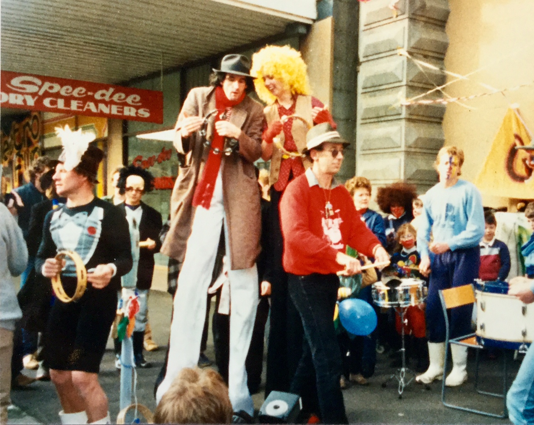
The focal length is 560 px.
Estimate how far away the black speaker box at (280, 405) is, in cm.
284.2
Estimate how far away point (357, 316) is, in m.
3.32
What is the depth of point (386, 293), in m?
3.91
